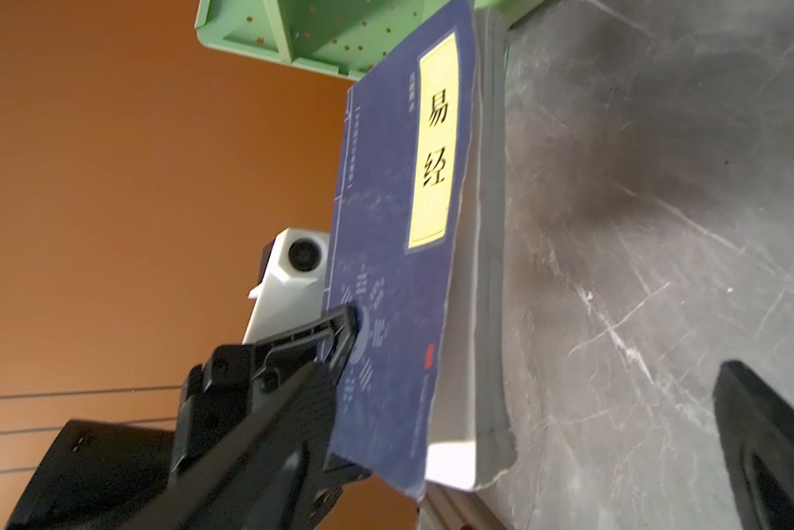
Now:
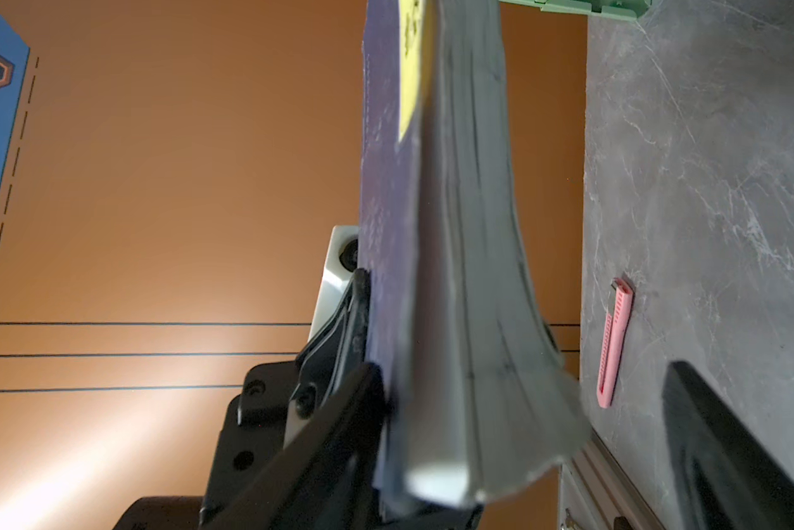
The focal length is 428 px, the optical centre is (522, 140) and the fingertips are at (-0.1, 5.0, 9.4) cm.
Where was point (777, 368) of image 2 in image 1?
[561, 351]
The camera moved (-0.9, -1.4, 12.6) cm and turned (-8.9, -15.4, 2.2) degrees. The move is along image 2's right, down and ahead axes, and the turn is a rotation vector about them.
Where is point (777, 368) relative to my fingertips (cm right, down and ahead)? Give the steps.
Match in image 1: (561, 351)
Lens distortion: small
Corrected for the turn = (561, 351) rotated by (8.9, 15.4, -2.2) degrees = (684, 280)
Shift in x = 684 − 777 = -93 px
Pixels from centre = 684 − 522 = 162 px
Depth = (focal length × move right − pixels from centre × move ahead) ÷ shift = (428 × (-0.9) − 162 × 12.6) ÷ (-93) = (-385.2 − 2041.2) ÷ (-93) = -2426.4 ÷ (-93) = 26.1 cm
Right of the camera ≈ 15.7 cm
Down from the camera ≈ 13.1 cm
Offset = (right, down, depth) − fingertips = (15.7, 13.1, 26.1) − (-0.1, 5.0, 9.4) = (15.8, 8.1, 16.7) cm
Between the fingers? no
